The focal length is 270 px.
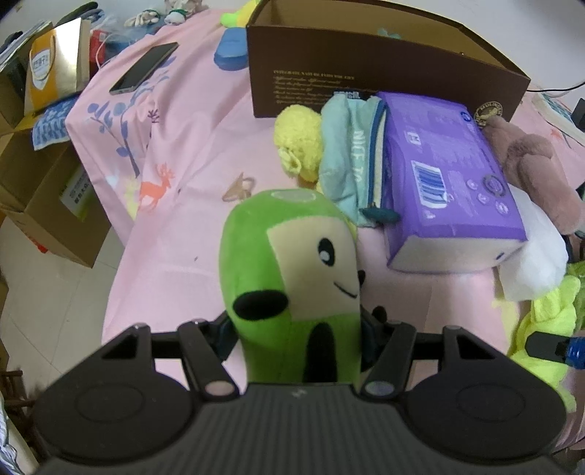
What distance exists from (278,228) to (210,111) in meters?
0.28

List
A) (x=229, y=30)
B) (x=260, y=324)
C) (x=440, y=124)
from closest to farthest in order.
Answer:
(x=260, y=324)
(x=440, y=124)
(x=229, y=30)

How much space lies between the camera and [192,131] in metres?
0.31

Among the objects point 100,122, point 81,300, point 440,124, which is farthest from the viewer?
point 81,300

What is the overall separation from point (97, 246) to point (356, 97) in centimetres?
130.5

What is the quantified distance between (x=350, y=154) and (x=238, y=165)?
107mm

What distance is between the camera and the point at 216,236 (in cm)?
20.3

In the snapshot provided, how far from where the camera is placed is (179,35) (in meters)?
0.44

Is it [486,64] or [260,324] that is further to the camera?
[486,64]

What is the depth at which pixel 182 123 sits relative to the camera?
1.011 feet

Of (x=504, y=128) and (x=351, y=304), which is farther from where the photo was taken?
(x=504, y=128)

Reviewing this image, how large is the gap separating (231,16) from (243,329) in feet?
2.08

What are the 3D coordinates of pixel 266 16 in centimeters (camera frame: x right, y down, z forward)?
(-4.1, -26.7, 23.8)

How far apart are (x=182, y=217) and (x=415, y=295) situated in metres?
0.19

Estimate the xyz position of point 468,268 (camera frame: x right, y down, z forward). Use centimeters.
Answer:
(13.0, 2.1, 18.0)

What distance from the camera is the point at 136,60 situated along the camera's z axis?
40.0 centimetres

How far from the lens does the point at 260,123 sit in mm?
272

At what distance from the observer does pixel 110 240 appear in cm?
106.6

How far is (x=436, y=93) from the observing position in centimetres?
20.9

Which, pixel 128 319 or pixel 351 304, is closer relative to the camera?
pixel 351 304

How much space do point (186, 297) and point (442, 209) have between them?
182 millimetres

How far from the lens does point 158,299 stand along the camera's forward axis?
178 millimetres

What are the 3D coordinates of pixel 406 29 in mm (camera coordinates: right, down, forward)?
(165, -331, 301)
